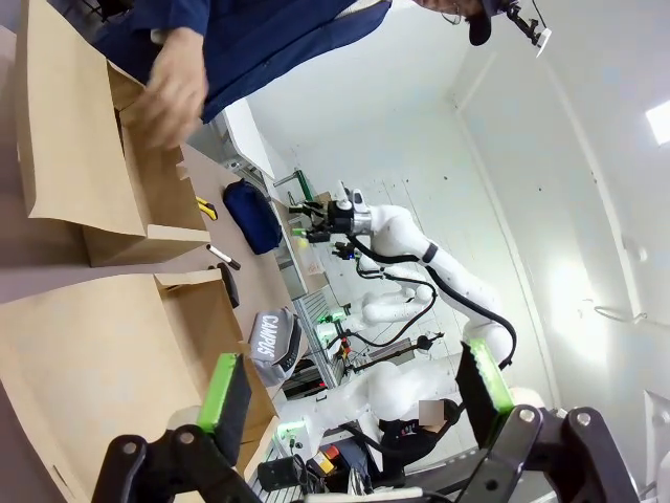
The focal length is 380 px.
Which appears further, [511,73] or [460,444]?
[460,444]

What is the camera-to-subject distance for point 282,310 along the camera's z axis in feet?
2.940

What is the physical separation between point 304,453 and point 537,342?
319.4 cm

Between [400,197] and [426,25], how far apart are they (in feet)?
5.314

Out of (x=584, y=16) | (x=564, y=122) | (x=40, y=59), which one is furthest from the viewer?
(x=564, y=122)

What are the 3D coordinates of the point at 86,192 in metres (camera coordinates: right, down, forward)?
(-0.198, -0.052, 0.255)

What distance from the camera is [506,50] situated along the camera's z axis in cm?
234.2

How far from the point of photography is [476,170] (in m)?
3.484

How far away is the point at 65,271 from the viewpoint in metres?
0.320

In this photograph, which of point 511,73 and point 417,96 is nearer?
point 511,73

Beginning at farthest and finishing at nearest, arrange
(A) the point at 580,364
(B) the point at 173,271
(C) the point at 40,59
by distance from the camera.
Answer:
(A) the point at 580,364 → (B) the point at 173,271 → (C) the point at 40,59

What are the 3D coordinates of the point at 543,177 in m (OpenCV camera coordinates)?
(1.616, -0.613, 2.588)

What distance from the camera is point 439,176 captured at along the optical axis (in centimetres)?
348.8

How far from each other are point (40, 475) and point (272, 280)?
0.922 meters

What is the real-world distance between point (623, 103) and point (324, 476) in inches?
89.66

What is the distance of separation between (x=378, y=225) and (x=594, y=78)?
1802 millimetres

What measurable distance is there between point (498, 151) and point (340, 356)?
7.302 feet

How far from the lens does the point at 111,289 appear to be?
27.8 centimetres

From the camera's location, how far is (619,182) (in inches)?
70.84

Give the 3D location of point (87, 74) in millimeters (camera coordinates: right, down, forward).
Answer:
(-249, -184, 294)

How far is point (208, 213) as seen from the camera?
0.781 metres

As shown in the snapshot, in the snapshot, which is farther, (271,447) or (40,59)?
(271,447)

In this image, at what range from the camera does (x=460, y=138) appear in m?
3.497
